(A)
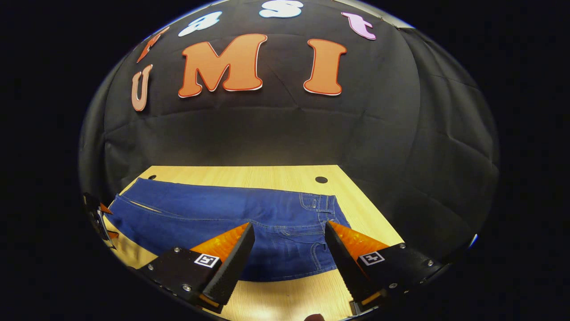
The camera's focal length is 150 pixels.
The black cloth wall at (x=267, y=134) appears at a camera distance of 0.494 metres.
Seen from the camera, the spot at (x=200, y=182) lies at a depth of 0.463 metres.
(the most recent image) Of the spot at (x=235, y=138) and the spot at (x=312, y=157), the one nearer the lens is the spot at (x=235, y=138).
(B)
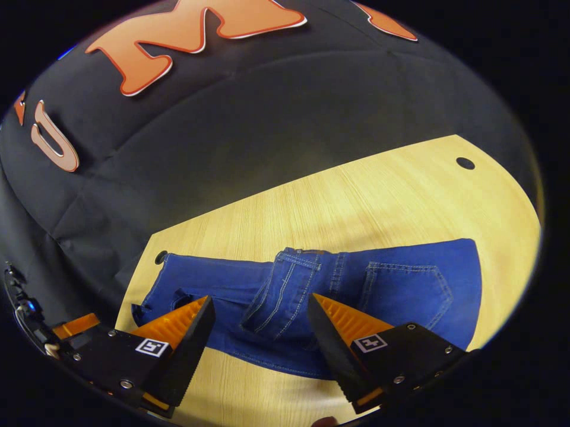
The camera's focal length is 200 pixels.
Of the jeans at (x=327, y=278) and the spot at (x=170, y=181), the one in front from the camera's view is the jeans at (x=327, y=278).
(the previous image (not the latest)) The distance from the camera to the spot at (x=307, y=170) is 0.583 metres.
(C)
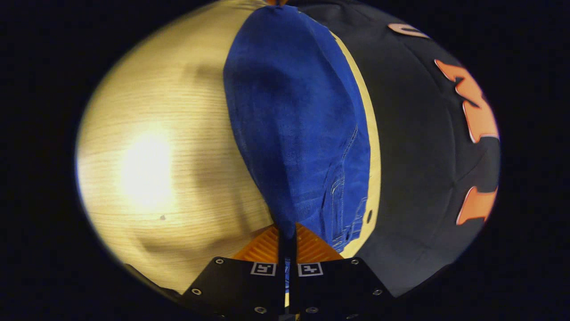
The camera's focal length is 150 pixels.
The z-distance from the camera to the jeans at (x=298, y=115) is 0.122 metres.
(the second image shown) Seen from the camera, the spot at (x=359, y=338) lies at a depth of 0.074 metres.
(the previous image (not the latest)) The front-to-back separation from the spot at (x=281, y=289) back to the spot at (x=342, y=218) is 0.113 metres.
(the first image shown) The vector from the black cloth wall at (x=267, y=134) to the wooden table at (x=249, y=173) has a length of 0.187 metres.
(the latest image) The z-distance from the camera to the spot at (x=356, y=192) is 0.211 metres.
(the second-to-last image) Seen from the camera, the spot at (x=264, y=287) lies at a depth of 0.234 metres.
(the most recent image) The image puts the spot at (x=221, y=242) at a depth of 0.084 metres.
